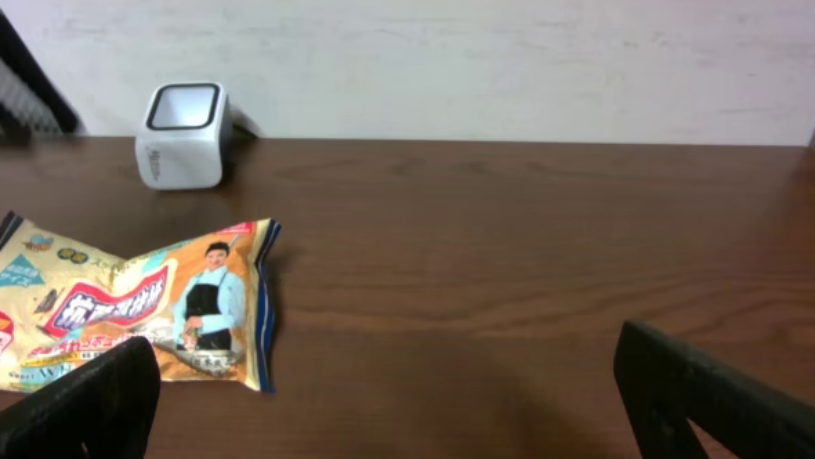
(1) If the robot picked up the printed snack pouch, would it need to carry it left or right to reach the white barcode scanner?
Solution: right
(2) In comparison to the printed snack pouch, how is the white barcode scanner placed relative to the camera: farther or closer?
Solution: farther
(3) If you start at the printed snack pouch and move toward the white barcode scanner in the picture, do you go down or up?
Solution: up
